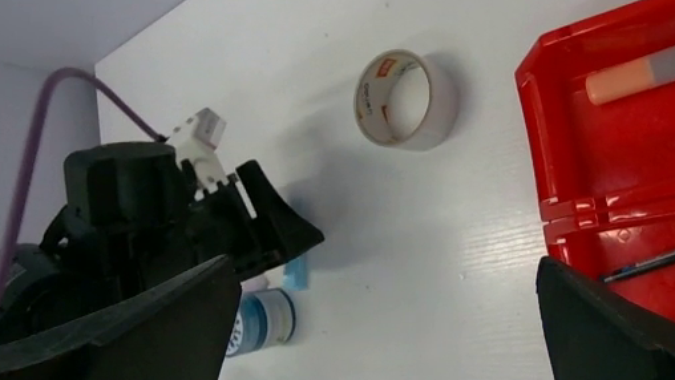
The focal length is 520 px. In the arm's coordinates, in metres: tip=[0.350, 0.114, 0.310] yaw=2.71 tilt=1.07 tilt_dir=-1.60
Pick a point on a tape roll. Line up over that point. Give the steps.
Tape roll: at (382, 76)
Where the gripper would land: (628, 250)
Error right in the image ≈ -0.204 m
Error up in the image ≈ 0.157 m
Image right, in the arm's axes = (cos(yaw), sin(yaw)) = (cos(2.71), sin(2.71)) = (-0.908, 0.418)
Image up, in the arm's axes = (-sin(yaw), cos(yaw)) = (-0.418, -0.908)
Move = error right × image right + error up × image up = -0.204 × (-0.908, 0.418) + 0.157 × (-0.418, -0.908) = (0.120, -0.228) m
Target = tip + move = (0.350, 0.114) + (0.120, -0.228) = (0.470, -0.114) m
Distance to move = √(0.120² + (-0.228)²) = 0.258 m
Already lined up (within 0.02 m)? 0.258 ≥ 0.02, so no
